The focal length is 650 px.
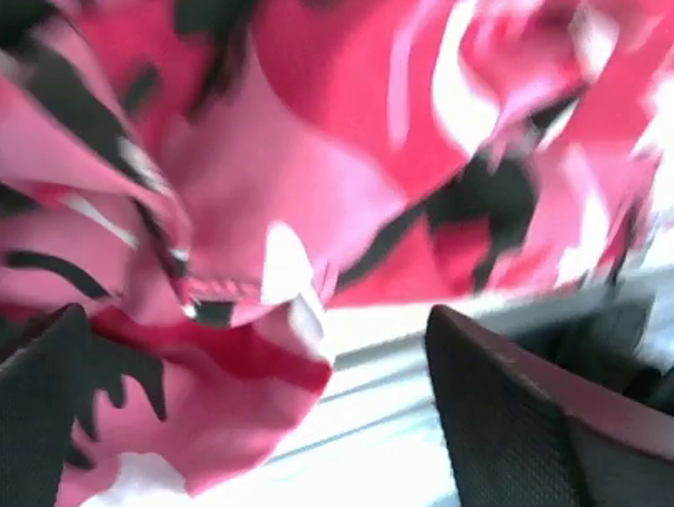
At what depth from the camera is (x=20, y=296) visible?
0.221 meters

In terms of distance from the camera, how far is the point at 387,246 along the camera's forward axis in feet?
1.085

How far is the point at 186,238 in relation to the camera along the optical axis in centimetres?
19.9

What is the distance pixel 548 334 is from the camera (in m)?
0.479

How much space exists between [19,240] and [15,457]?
0.455 feet

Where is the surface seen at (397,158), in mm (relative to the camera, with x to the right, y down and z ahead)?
(18, -29, 205)

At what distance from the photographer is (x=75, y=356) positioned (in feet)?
0.424

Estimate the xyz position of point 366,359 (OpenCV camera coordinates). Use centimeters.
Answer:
(1.6, 6.3, 39.1)

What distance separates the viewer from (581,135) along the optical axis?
0.971ft

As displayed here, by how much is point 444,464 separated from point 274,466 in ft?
0.495

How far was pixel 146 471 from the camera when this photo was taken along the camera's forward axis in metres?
0.272

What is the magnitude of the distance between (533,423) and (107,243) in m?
0.189

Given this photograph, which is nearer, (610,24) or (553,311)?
(610,24)

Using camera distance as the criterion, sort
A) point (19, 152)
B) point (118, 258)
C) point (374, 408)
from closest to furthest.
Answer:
1. point (19, 152)
2. point (118, 258)
3. point (374, 408)

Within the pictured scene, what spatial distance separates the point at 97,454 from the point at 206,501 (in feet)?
0.310

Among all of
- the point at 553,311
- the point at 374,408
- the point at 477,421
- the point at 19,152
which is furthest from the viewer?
the point at 553,311

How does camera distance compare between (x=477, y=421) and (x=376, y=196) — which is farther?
(x=376, y=196)

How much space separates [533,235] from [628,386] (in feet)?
0.506

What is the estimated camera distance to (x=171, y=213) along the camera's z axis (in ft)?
0.629

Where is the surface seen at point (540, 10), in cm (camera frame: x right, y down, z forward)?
(6.6, -8.0, 22.0)

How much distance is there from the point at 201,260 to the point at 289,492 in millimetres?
232

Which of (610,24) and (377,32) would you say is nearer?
(377,32)

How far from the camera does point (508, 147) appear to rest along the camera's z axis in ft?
1.111
